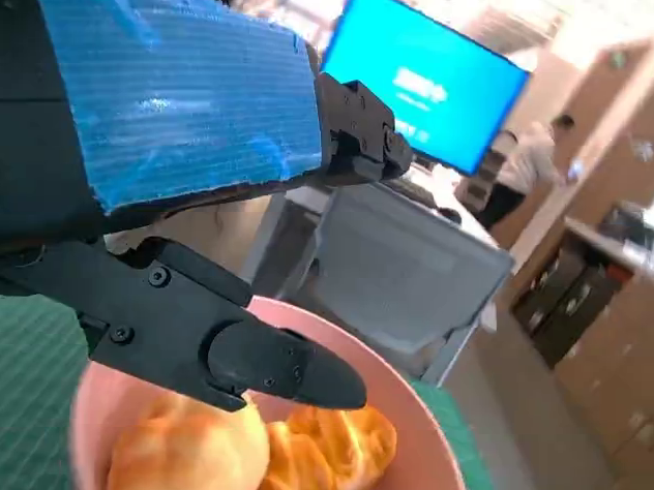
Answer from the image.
* **the person seen at (522, 163) camera range:** 3.46m
* **point (430, 41) z distance from camera:** 1.05m
* **the person seen at (522, 163) to point (239, 331) dist:** 3.83m
* **est. distance point (463, 239) to point (544, 80):** 3.53m
* **depth at point (544, 80):** 3.65m
* **point (602, 471) depth (from camera):** 1.80m
* **point (492, 54) distance from viewpoint:** 1.08m
